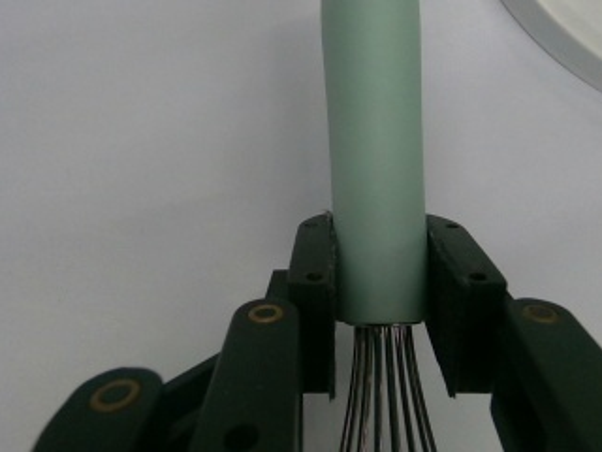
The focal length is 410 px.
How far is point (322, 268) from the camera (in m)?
0.079
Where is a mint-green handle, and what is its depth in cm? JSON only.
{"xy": [369, 27], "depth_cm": 8.3}
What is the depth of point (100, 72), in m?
0.140
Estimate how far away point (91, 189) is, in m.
0.132
